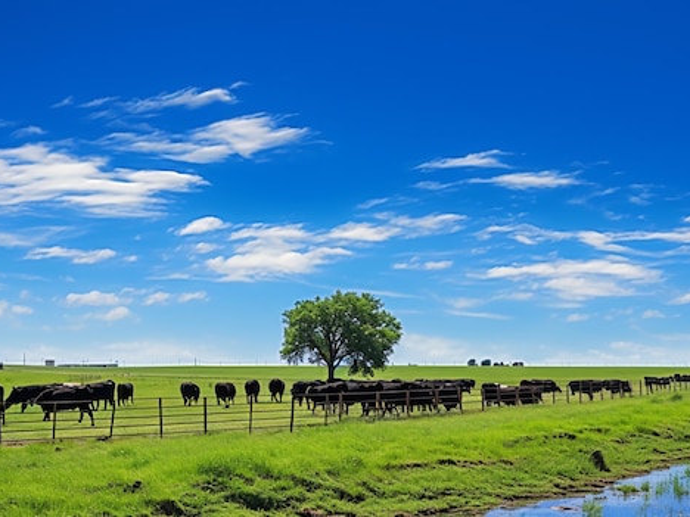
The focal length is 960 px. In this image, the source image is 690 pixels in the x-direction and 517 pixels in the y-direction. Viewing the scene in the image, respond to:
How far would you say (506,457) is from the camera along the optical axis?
28085 millimetres

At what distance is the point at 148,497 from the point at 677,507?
468 inches

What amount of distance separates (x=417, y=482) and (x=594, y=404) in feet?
95.0

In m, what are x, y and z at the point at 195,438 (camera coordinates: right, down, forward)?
(-4.39, 5.28, 28.24)

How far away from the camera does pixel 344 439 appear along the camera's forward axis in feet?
91.1

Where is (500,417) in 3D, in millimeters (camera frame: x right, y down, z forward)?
(6351, 6500, 38885)

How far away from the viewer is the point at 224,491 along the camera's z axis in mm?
21248

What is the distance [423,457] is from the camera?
87.4ft

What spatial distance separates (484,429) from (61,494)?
55.4ft

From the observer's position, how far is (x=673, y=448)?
34.5 m

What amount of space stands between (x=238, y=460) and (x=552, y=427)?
14.3 metres

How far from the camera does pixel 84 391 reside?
44.4m

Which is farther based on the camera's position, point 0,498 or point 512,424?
point 512,424

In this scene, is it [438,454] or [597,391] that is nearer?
[438,454]

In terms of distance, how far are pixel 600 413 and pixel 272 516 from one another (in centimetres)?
2338

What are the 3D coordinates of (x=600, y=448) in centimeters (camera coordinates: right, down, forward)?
(847, 630, 3143)

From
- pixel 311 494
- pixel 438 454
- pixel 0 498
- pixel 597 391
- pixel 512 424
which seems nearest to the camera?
pixel 0 498

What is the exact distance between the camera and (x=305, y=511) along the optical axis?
2151 cm

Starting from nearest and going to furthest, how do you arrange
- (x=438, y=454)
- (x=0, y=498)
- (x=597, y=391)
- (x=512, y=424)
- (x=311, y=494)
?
1. (x=0, y=498)
2. (x=311, y=494)
3. (x=438, y=454)
4. (x=512, y=424)
5. (x=597, y=391)

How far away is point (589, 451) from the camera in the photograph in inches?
1208

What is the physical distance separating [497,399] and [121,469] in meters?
31.6

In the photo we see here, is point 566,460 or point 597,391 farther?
point 597,391

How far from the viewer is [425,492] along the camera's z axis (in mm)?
23856
